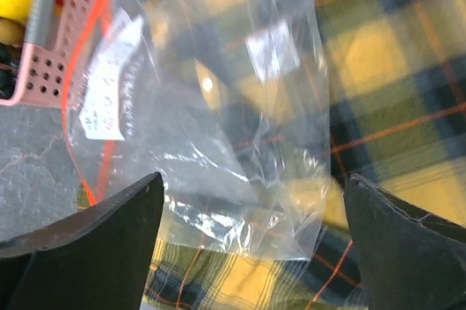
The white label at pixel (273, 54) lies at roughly 32 cm from the camera.
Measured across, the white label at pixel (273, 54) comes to 4 cm.
